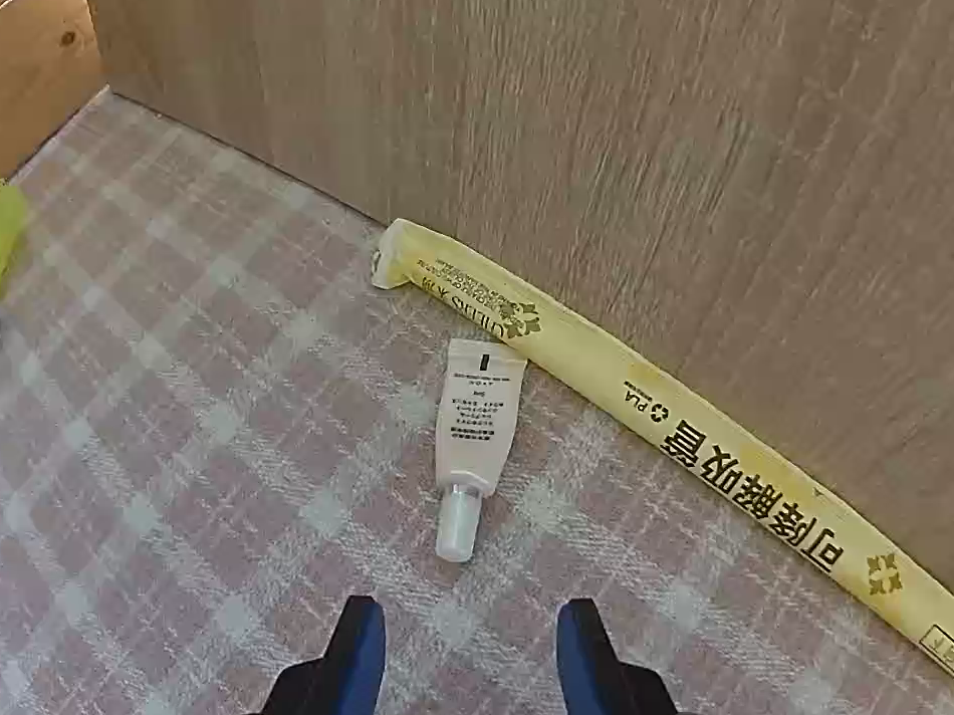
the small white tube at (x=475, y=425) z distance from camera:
171 millimeters
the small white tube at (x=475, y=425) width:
19 millimeters
